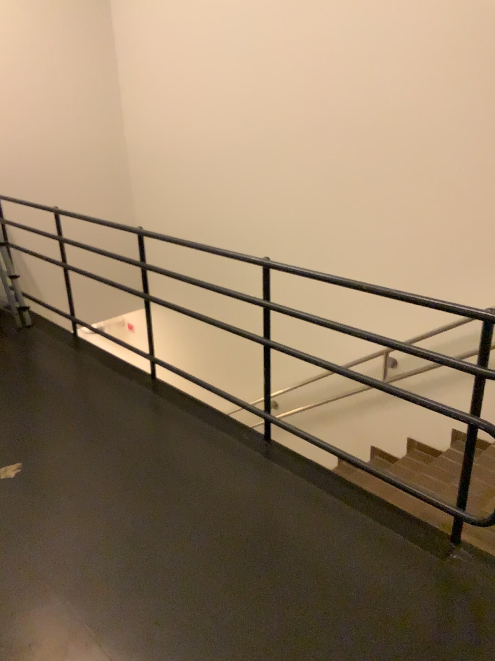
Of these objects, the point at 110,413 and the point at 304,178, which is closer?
the point at 110,413

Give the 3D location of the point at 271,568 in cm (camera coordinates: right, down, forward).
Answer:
(8, 84, 190)

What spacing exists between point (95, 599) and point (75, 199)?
3.59 metres

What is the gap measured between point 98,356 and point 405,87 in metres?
2.39

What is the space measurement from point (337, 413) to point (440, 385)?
0.92m

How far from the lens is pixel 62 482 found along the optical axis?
7.77 ft

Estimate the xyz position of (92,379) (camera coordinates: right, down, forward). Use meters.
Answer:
(-0.91, 0.33, 3.26)

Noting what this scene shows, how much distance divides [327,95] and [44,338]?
2.41 metres

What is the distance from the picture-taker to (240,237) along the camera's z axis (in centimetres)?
412

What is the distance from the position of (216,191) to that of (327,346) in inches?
57.5

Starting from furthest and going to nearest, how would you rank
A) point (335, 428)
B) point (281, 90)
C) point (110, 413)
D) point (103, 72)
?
point (103, 72)
point (335, 428)
point (281, 90)
point (110, 413)

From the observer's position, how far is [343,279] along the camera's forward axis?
2.08 metres

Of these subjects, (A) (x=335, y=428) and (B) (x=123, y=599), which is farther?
(A) (x=335, y=428)

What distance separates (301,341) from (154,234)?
1465 millimetres

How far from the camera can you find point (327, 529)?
206 cm

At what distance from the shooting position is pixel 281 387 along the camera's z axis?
4246mm

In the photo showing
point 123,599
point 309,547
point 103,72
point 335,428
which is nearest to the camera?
point 123,599

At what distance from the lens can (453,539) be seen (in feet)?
6.46

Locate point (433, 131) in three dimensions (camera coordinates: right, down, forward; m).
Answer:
(0.96, -0.98, 2.84)

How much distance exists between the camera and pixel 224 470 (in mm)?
2420

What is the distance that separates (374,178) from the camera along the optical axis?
10.4ft

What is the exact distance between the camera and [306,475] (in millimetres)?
2367

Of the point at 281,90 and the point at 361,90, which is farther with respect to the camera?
the point at 281,90
